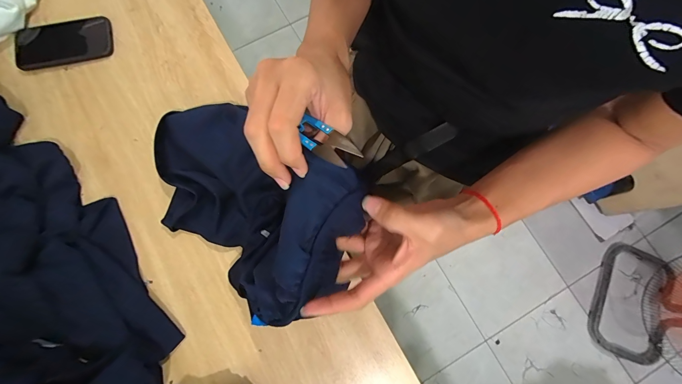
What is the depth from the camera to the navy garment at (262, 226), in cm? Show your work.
Edge pixels: (246, 107), (246, 300)
True size across the view ≈ 24.9 cm
Size in pixels = 300 - 107 = 193 px
Focal length ≈ 310 px
Depth = focal length * true size / size in pixels = 310 * 24.9 / 193 = 40.0 cm
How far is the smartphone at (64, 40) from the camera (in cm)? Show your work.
Edge pixels: (15, 51), (112, 35)
True size across the view ≈ 16.7 cm
Size in pixels = sqrt((112 - 15)^2 + (51 - 35)^2) = 98 px
Depth = focal length * true size / size in pixels = 310 * 16.7 / 98 = 52.8 cm
